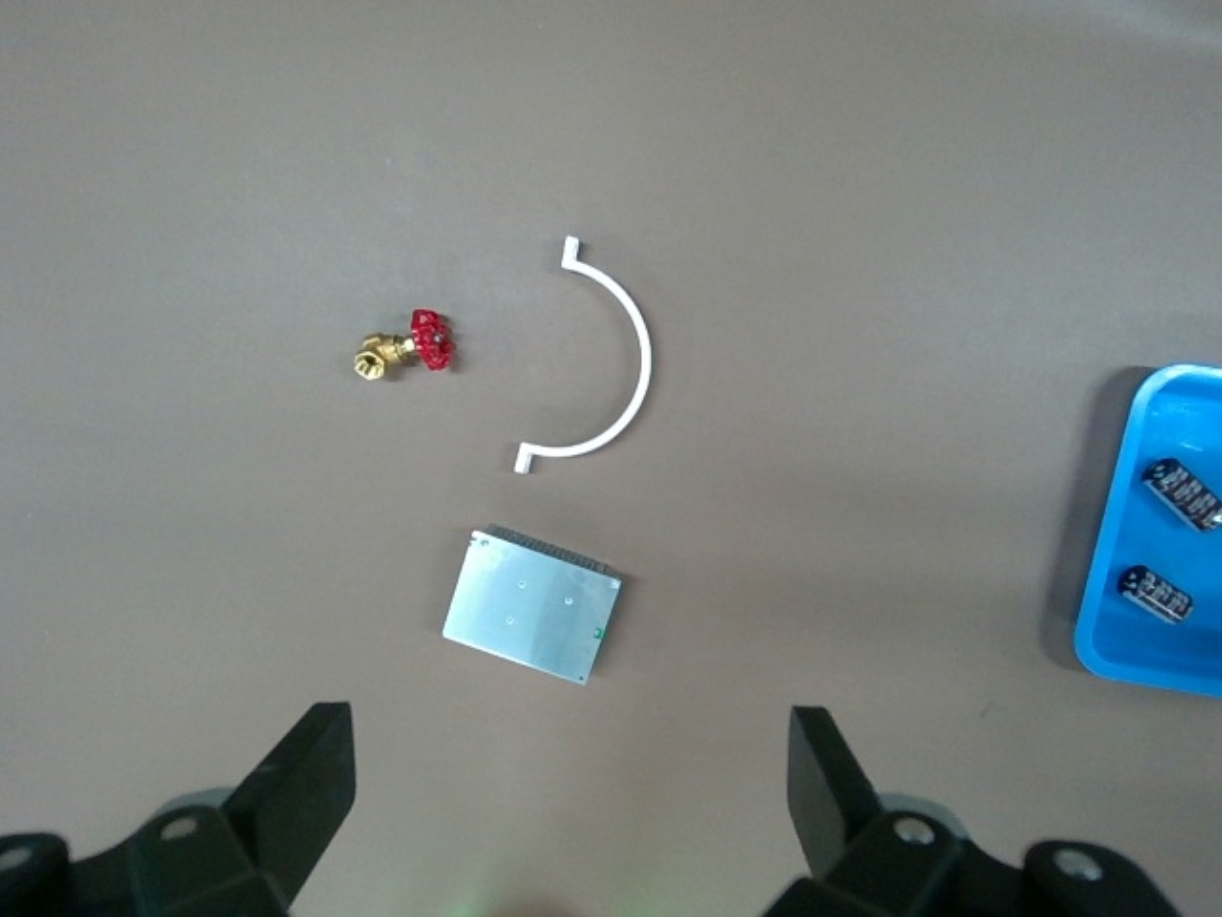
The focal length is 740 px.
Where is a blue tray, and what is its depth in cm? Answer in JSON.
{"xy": [1121, 640], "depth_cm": 62.6}
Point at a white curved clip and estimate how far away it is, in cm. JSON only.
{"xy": [527, 449], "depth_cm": 61.9}
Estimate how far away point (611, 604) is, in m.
0.617
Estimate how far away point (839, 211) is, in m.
0.602
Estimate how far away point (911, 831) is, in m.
0.104
